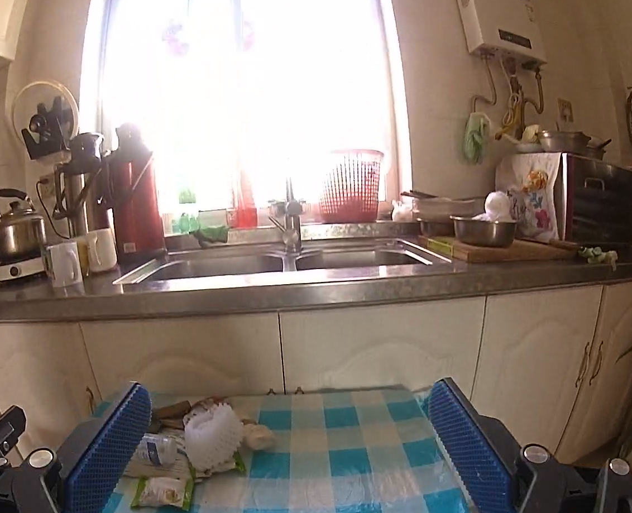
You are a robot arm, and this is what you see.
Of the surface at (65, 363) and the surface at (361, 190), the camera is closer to the surface at (65, 363).
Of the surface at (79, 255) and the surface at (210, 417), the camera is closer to the surface at (210, 417).
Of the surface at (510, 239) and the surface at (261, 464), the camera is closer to the surface at (261, 464).
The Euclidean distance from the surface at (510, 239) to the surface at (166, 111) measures 1200 millimetres.
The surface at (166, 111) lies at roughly 1128 millimetres from the camera.
